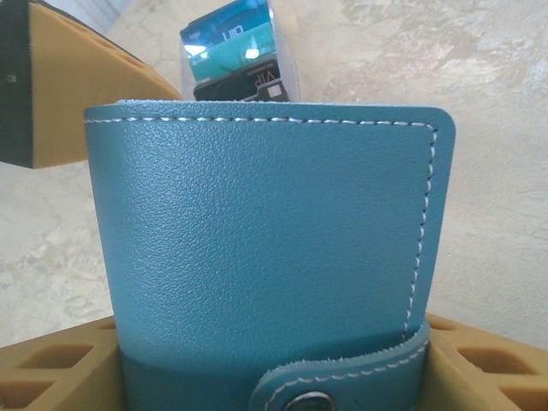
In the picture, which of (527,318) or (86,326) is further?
(527,318)

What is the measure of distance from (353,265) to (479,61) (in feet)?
0.949

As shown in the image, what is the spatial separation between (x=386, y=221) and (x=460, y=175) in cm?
20.9

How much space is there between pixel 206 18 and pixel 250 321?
1.141 feet

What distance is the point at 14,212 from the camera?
451 mm

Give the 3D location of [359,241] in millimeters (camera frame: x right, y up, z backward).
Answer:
(16, -7, -61)

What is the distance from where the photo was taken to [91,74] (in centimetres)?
11.6

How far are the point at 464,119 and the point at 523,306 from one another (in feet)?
0.455

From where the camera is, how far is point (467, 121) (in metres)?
0.252

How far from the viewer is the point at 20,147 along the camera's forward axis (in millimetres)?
126

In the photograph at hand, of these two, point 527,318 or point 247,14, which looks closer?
point 527,318

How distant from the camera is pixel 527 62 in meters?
0.254

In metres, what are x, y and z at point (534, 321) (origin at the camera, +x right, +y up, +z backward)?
(0.143, -0.064, -0.183)

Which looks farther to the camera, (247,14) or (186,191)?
(247,14)

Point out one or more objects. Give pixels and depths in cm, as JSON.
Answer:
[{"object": "holder", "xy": [256, 239], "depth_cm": 6.0}]

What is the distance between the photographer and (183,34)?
13.52 inches

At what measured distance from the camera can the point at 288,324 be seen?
0.206 feet

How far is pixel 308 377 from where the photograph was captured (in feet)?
0.197
